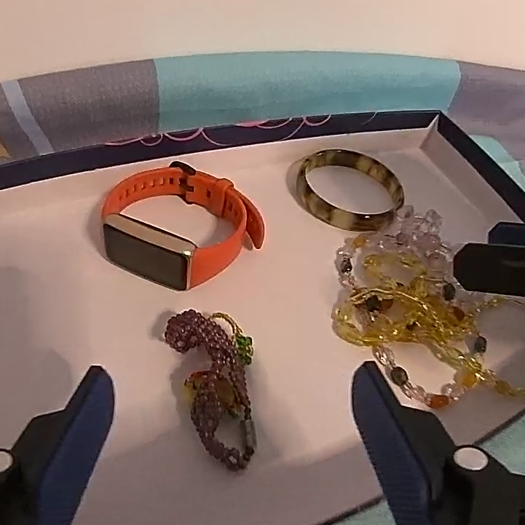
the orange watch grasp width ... 6.6 cm
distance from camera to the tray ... 17.8 cm
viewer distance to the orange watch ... 17.7 cm
